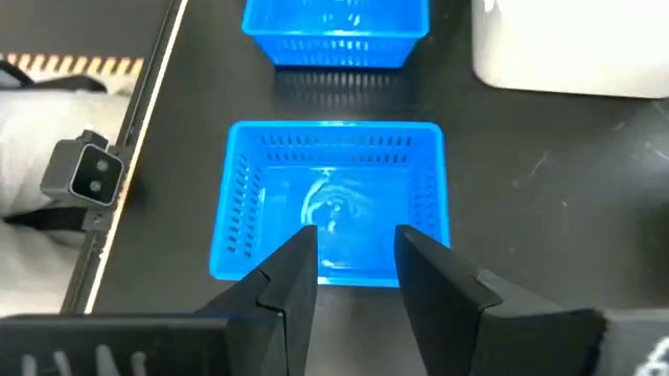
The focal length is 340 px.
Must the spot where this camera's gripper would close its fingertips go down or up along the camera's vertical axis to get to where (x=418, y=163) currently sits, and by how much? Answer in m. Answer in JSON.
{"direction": "up", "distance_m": 0.038}

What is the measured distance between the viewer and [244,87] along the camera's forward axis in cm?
32.6

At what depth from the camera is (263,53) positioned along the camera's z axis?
339 mm

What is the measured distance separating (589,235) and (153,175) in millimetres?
363

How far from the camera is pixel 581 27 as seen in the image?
0.786 ft

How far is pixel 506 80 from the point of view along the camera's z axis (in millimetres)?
293

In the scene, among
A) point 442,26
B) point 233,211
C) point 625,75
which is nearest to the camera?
point 233,211

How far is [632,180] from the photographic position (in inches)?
10.82

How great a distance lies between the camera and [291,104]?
0.317 metres

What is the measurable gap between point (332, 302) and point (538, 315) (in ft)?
0.740

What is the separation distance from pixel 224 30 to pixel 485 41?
0.252 meters

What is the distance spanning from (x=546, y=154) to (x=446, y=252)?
0.259 metres

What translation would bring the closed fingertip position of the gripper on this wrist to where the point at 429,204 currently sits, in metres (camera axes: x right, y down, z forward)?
(0.058, -0.008, 0.127)

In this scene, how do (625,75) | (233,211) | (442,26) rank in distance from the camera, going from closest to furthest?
(233,211)
(625,75)
(442,26)

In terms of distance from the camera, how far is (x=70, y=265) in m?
0.302

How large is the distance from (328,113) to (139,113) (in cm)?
17.8

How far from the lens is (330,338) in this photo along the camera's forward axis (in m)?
0.249

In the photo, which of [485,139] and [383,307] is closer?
[383,307]

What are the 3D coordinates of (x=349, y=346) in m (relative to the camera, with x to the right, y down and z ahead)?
(0.014, 0.114, 0.246)

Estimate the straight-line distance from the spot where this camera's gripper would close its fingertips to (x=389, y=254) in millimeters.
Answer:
162

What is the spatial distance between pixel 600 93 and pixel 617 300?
17.3 cm

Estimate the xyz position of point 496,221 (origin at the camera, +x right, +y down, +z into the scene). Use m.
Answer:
(0.132, 0.027, 0.270)

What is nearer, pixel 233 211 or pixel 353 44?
pixel 233 211

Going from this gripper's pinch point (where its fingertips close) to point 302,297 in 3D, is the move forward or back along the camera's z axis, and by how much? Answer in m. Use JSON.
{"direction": "back", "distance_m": 0.032}

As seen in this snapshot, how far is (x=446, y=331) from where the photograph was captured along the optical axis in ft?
0.232

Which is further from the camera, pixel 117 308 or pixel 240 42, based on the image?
pixel 240 42

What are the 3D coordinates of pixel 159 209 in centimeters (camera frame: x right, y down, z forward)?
(-14.5, 1.8, 28.9)
